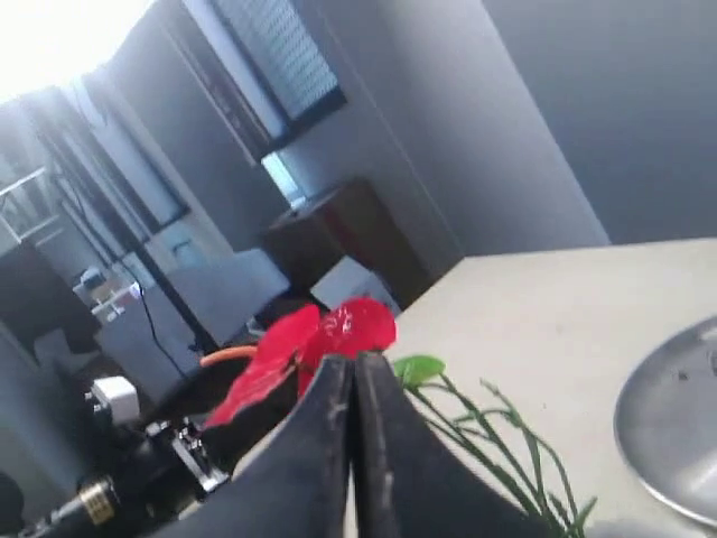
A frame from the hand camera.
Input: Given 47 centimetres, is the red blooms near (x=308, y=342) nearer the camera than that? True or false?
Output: true
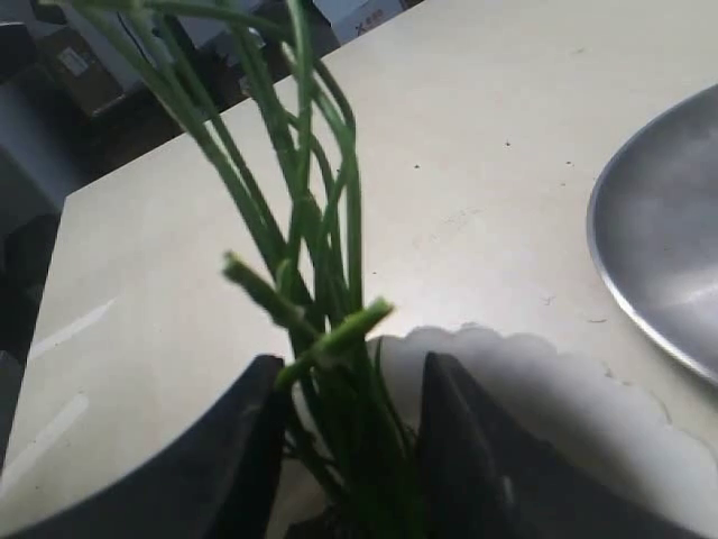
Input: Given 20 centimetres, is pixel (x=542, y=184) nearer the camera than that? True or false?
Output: false
